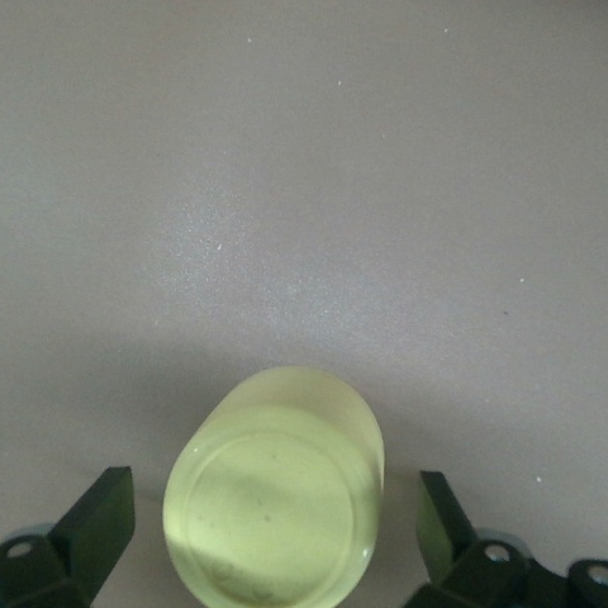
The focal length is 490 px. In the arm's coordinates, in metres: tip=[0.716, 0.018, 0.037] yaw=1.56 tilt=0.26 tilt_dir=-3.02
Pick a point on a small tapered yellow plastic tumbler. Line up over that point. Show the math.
Small tapered yellow plastic tumbler: at (274, 488)
Spot straight below the gripper: (280, 484)
Error right in the image ≈ 0.003 m
Error up in the image ≈ 0.010 m
Image right, in the arm's axes = (cos(yaw), sin(yaw)) = (cos(1.56), sin(1.56)) = (0.011, 1.000)
Image up, in the arm's axes = (-sin(yaw), cos(yaw)) = (-1.000, 0.011)
Move = error right · image right + error up · image up = 0.003 · (0.011, 1.000) + 0.010 · (-1.000, 0.011) = (-0.010, 0.003) m
Goal = tip + move = (0.716, 0.018) + (-0.010, 0.003) = (0.706, 0.021) m
Distance to move = √((-0.010)² + 0.003²) = 0.010 m
Lined up before the move (within 0.02 m)? 0.010 < 0.02, so yes
